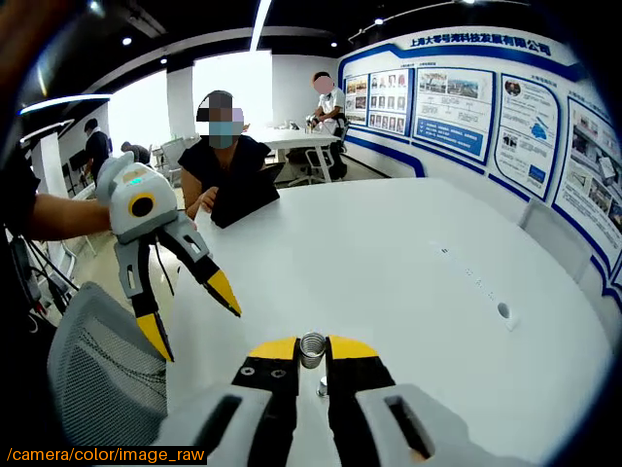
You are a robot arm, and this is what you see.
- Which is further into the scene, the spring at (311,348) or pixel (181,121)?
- pixel (181,121)
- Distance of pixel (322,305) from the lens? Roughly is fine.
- approx. 32 centimetres
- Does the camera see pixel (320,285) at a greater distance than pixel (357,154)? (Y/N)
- N
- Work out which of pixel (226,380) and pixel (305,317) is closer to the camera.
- pixel (226,380)
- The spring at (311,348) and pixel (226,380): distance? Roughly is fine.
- approx. 19 centimetres
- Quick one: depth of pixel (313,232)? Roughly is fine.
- approx. 48 centimetres
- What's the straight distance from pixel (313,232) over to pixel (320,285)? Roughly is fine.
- approx. 17 centimetres
